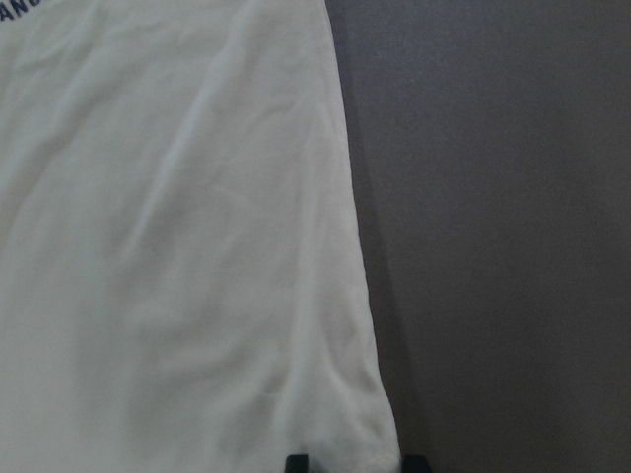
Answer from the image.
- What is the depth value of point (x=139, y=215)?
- It's 0.180 m away.
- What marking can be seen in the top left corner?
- There is part of some dark printed lettering, cut off by the edge of the picture.
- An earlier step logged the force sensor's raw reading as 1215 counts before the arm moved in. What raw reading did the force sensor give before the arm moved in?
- The force sensor's raw reading was 1215 counts.
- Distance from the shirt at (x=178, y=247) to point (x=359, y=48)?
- Best guess: 0.112 m.
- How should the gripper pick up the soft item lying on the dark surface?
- Pinch a fold or the edge of the fabric gently and lift slowly so it doesn't slip or bunch up.
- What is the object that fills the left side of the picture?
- It is a piece of pale cloth that looks like a shirt.
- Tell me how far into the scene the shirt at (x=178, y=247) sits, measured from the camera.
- It's roughly 0.176 m from the lens.
